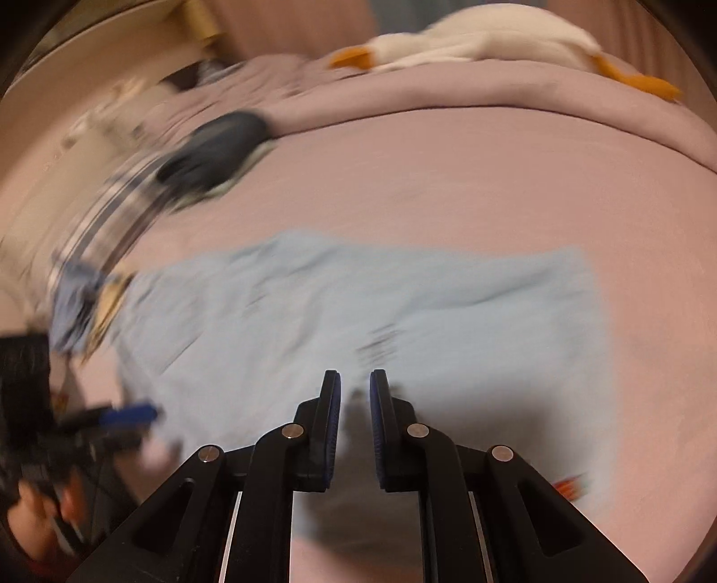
Input: Range to the point at column 226, row 372? Reply in plain English.
Output: Close to 15.1 centimeters.
Input: Can you tell me whether the point at column 318, row 277 or the point at column 521, row 363 is closer to the camera? Reply in plain English.
Output: That would be the point at column 521, row 363.
Input: Which is the closer of the two, the point at column 370, row 266 or the point at column 194, row 141? Reply in plain English.
Output: The point at column 370, row 266, I think.
Input: Camera distance of the point at column 400, row 266? Reply in plain English.
Output: Somewhere near 15.3 centimeters.
Input: Depth reading at the point at column 470, row 259? Reply in plain English.
Output: Maybe 14.1 centimeters.
Input: need distance the point at column 400, row 266 to the point at column 194, row 141
Reply in plain English.
Output: Estimated: 45.5 centimeters.
